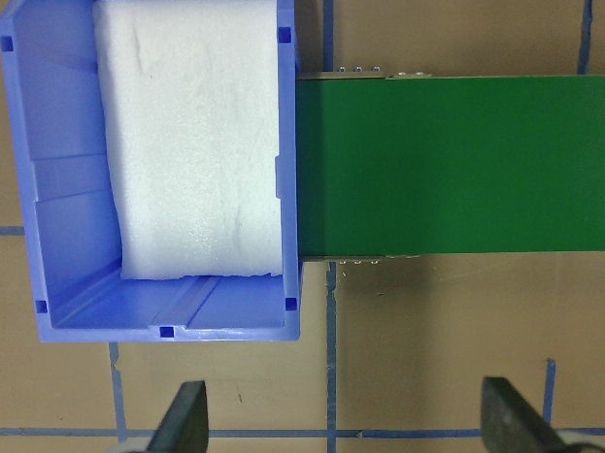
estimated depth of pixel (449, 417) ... 0.504 metres
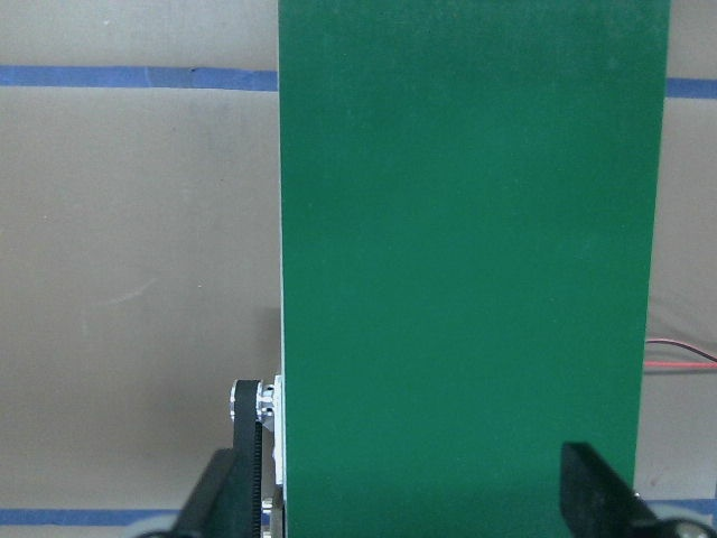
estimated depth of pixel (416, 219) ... 0.207 metres
